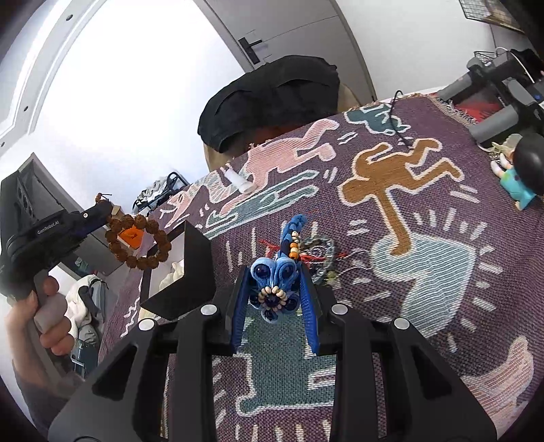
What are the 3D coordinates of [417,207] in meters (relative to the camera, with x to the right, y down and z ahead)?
(0.166, -0.011, 0.197)

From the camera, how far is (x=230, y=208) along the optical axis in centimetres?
38.2

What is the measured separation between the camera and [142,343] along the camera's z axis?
0.165ft

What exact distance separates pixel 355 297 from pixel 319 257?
0.206ft

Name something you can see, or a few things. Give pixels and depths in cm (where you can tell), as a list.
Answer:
- table (425, 238): 17.1 cm
- bead bracelet (137, 242)
- blue ornament (273, 287): 10.3 cm

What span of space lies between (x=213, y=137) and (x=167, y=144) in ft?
4.550

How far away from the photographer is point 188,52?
111.3 centimetres

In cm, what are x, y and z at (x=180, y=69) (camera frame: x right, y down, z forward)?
(-70.9, -114.7, 119.9)

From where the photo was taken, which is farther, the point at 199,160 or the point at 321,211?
the point at 199,160

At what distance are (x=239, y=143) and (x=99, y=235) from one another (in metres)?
2.673

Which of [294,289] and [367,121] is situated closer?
[294,289]

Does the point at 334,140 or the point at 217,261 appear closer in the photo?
the point at 217,261

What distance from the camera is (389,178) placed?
0.243 m

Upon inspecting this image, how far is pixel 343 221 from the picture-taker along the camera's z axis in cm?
24.1

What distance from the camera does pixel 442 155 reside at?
0.705 feet

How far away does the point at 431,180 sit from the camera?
20.6 cm

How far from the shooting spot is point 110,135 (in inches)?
57.62

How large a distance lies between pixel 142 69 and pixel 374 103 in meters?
1.756
